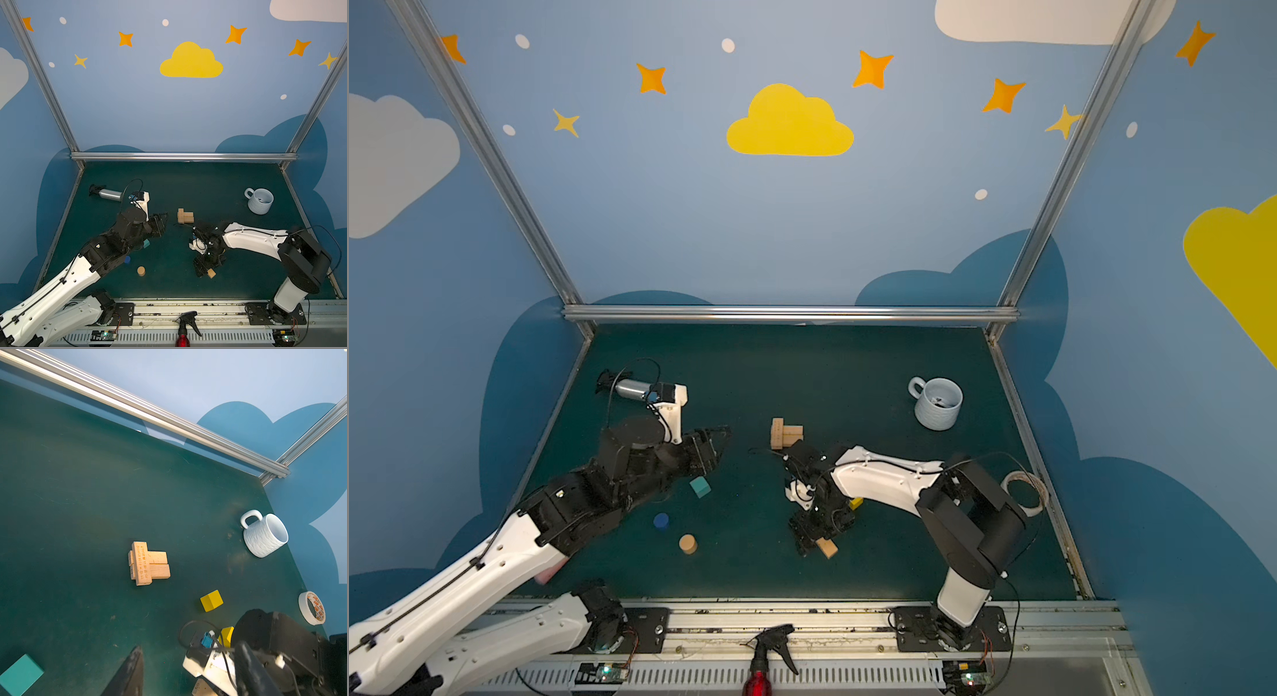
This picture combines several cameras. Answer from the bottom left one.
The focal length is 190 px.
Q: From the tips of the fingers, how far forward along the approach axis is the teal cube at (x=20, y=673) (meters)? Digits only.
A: 0.072
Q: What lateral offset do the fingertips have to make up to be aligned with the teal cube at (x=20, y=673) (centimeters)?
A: left 18.5
